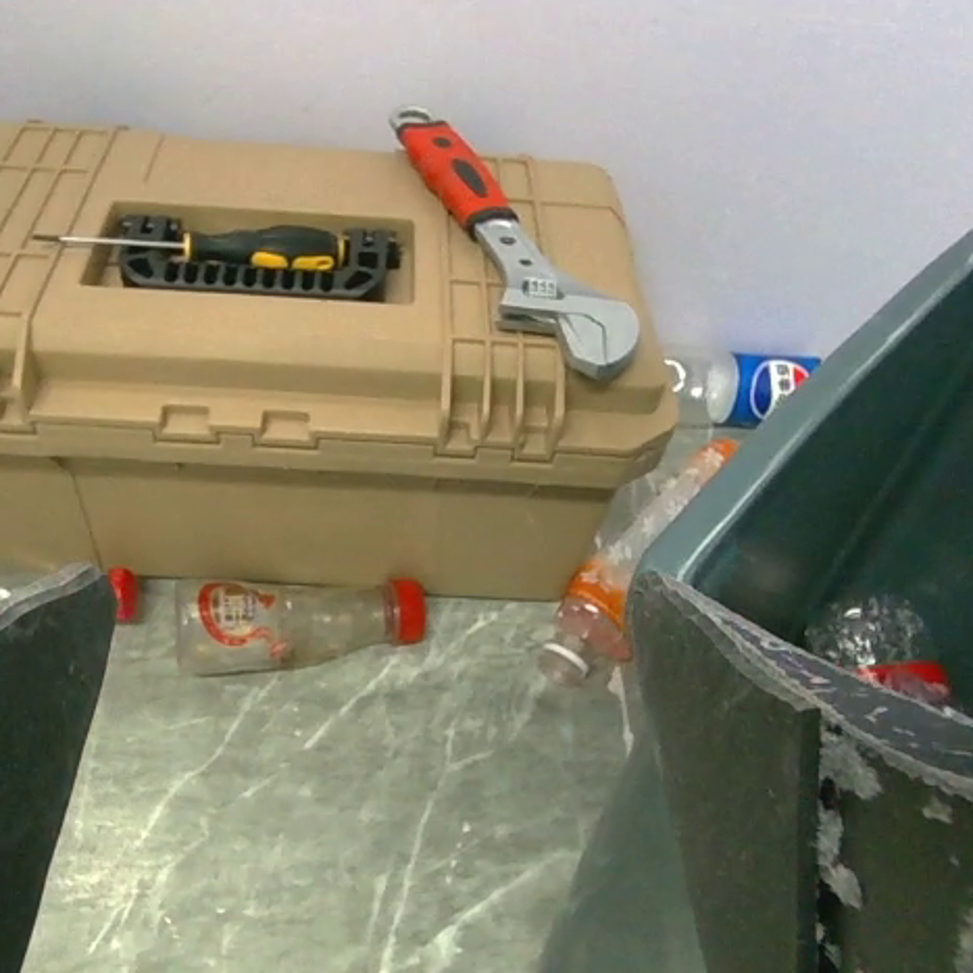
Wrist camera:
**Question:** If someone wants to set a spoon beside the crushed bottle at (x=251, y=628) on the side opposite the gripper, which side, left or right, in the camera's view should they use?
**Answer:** left

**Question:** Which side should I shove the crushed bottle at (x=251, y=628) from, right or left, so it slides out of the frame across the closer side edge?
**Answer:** right

